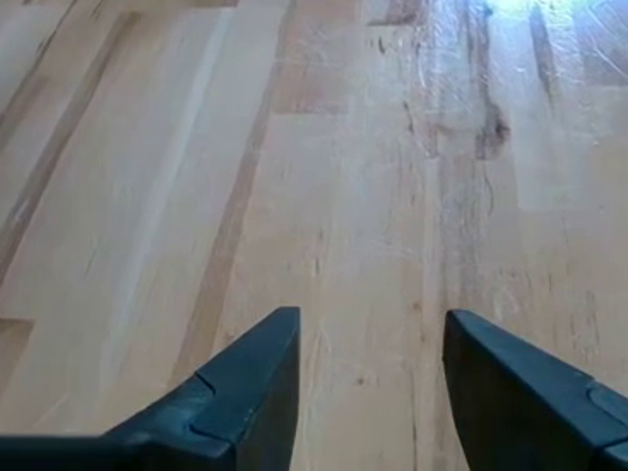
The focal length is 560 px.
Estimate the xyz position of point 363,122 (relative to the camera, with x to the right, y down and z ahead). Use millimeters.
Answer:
(28, -63, 310)

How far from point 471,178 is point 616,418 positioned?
0.741ft

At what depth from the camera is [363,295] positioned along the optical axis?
0.808 ft

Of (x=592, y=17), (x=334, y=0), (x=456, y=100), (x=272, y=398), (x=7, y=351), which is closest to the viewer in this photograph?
(x=272, y=398)

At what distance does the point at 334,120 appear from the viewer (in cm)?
31.3

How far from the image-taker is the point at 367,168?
0.951ft

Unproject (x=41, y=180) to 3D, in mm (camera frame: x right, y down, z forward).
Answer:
(-154, -31, 311)

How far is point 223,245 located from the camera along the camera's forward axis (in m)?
0.271

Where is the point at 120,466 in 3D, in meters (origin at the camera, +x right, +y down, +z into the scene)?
(-0.012, 0.015, 0.035)

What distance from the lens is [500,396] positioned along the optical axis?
0.077 meters

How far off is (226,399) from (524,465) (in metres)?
0.039

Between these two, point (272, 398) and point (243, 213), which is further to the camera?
point (243, 213)

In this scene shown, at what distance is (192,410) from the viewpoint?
6.5 centimetres

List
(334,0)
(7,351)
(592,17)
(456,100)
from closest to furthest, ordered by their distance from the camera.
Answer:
(7,351) < (456,100) < (592,17) < (334,0)

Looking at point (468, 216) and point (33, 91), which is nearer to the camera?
point (468, 216)

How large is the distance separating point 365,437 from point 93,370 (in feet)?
0.396

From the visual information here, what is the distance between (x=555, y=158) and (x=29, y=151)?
11.61 inches

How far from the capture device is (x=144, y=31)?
1.265 feet

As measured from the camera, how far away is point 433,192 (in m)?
0.276

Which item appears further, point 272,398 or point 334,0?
point 334,0

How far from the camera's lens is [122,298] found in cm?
25.9

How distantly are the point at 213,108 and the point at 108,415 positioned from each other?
0.603ft
